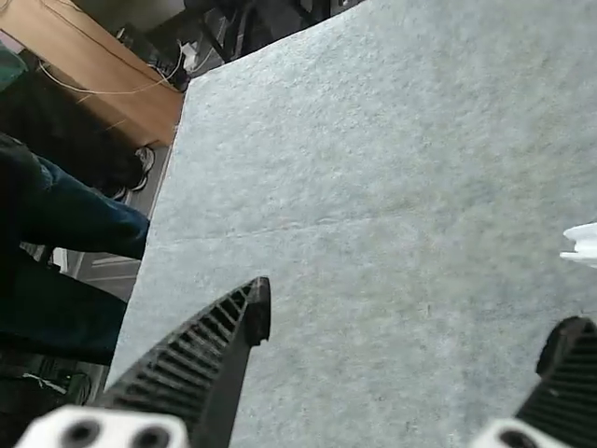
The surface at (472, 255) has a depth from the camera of 13 inches.
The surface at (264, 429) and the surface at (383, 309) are 6 inches apart.
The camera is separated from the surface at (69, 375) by 60 inches.
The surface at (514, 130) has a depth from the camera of 13 inches.
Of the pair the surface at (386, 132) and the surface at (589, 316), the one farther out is the surface at (386, 132).
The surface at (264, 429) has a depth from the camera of 14 inches.
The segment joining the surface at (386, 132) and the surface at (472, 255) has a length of 6 inches.
